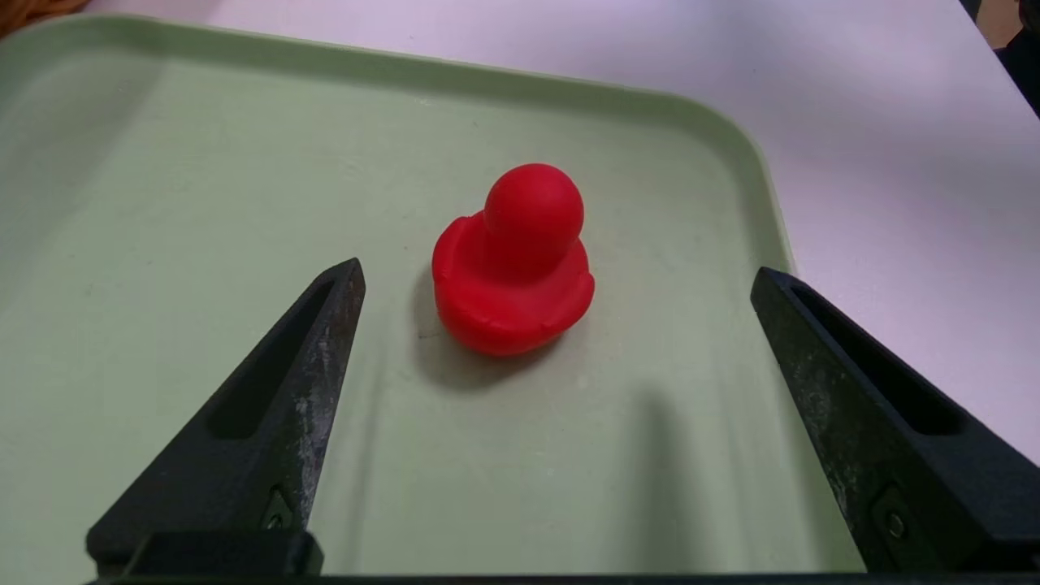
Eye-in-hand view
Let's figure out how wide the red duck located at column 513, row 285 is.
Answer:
~44 millimeters.
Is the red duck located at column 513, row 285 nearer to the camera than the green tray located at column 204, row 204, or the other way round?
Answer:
The red duck.
